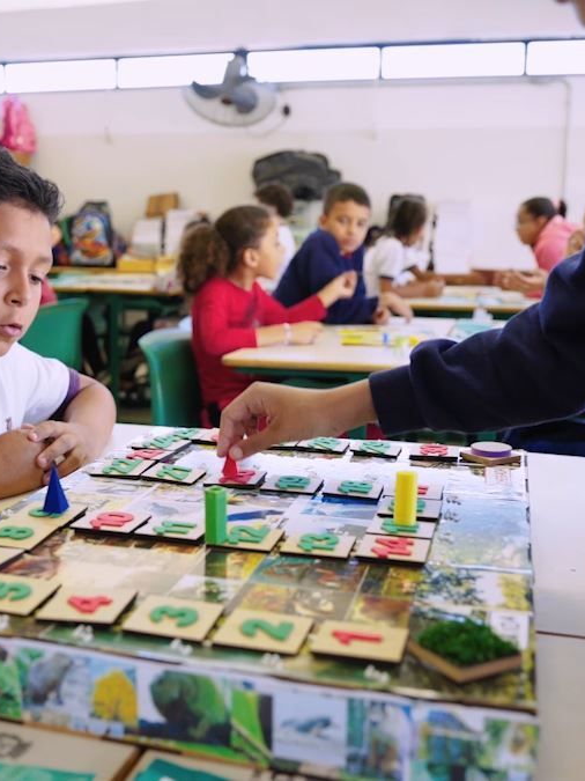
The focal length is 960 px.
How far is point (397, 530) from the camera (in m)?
0.958
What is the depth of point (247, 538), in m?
0.932
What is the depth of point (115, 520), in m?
0.974
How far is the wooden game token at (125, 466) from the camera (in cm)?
120.7
